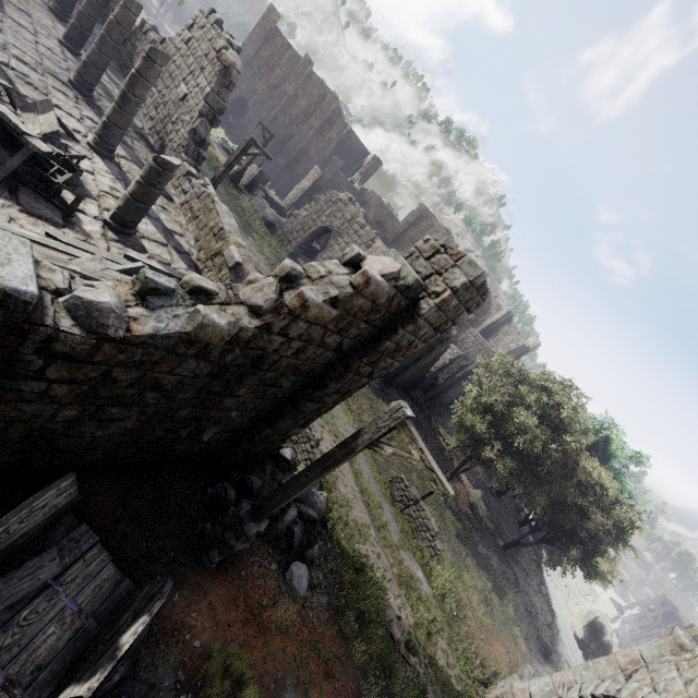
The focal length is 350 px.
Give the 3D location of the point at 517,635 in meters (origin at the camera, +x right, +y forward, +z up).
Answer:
(7.57, 15.69, -12.87)

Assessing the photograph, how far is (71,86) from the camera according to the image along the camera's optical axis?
37.2ft

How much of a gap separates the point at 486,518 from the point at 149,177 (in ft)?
90.8

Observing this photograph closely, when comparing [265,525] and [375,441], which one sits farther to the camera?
[265,525]

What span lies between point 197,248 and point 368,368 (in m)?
7.26

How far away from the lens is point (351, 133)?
51062 millimetres

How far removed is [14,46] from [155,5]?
91.4 metres

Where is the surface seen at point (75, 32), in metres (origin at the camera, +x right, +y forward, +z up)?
(-10.07, 12.86, 11.67)

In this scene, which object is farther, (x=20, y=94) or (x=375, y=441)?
(x=20, y=94)

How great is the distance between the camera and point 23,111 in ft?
28.2

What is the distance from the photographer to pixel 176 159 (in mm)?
8070

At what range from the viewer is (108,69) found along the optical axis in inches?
601

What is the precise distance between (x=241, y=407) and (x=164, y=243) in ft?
19.6

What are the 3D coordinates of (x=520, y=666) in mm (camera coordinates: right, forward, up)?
(6906, 14031, -12782)

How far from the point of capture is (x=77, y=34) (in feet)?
42.4

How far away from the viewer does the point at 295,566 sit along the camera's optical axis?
7836 millimetres

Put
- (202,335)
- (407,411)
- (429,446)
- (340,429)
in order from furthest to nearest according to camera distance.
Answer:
(429,446) → (340,429) → (407,411) → (202,335)

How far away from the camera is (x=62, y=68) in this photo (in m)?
11.7

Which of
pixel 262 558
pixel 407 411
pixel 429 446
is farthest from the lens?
pixel 429 446

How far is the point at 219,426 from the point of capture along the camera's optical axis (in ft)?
22.6

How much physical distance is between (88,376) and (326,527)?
7887 mm

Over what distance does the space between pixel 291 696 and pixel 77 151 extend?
1345 cm

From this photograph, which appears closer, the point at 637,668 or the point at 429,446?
the point at 637,668
